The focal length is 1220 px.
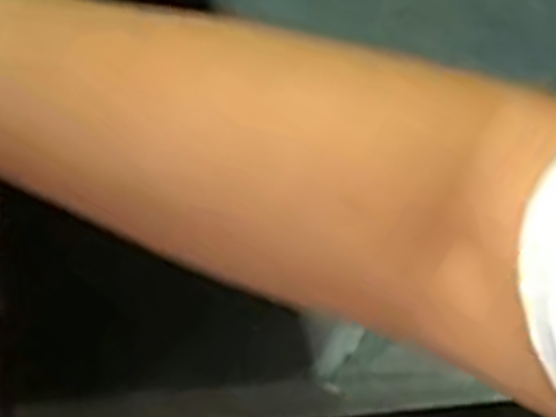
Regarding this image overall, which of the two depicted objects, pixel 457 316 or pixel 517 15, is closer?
pixel 457 316

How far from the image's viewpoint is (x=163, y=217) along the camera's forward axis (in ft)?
1.133

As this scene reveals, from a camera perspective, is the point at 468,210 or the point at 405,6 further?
the point at 405,6

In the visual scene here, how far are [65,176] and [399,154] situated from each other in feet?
0.304

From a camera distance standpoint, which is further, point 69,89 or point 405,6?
point 405,6

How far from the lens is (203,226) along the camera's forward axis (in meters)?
0.346

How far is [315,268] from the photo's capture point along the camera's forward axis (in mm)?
347

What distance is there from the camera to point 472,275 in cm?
33.3

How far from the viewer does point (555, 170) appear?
1.005 feet

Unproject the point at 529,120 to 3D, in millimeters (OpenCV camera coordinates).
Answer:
(69, -24, 336)

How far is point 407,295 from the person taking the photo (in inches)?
13.46

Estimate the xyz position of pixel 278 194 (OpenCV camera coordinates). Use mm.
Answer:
(0, -4, 335)

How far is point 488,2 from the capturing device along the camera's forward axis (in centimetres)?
87.3

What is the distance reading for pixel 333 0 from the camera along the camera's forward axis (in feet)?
2.893

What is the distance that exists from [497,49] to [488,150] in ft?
1.776

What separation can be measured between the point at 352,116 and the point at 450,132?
2.7 cm

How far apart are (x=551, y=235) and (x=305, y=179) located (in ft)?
0.229

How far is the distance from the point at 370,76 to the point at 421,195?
0.036m

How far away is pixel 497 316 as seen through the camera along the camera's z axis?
1.097ft

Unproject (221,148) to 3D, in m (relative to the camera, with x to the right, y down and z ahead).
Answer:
(-0.015, -0.016, 0.331)
